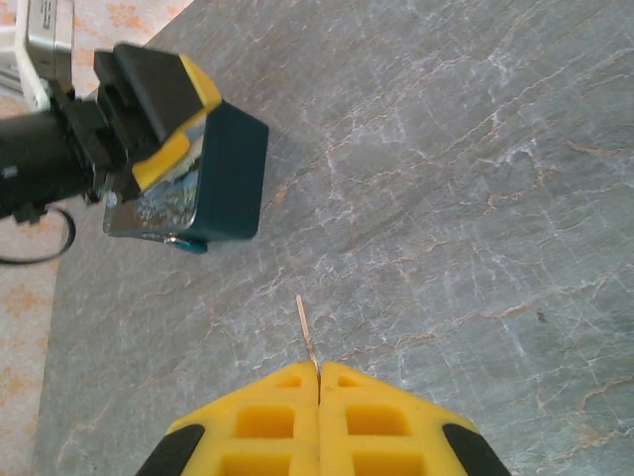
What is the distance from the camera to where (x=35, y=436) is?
64.7 cm

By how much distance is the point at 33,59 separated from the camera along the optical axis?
24.2 centimetres

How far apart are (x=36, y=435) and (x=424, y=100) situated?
746 mm

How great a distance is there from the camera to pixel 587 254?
0.21 m

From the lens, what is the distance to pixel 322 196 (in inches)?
13.32

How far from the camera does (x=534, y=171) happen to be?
238mm

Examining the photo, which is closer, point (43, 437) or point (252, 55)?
point (252, 55)

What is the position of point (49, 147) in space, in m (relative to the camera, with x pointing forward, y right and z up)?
(0.226, -0.161, 0.052)

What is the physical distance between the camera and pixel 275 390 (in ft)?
0.25

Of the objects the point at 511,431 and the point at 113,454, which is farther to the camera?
the point at 113,454

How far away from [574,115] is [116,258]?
0.56m

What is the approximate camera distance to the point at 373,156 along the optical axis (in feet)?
1.03

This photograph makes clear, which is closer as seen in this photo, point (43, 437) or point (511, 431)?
point (511, 431)

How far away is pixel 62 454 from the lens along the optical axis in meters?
0.55

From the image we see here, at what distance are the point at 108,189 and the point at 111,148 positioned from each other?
39 millimetres

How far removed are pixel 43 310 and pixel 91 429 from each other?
0.975 ft

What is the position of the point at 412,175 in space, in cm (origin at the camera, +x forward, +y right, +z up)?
(28.9, 6.8, 4.4)

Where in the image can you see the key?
(302,313)
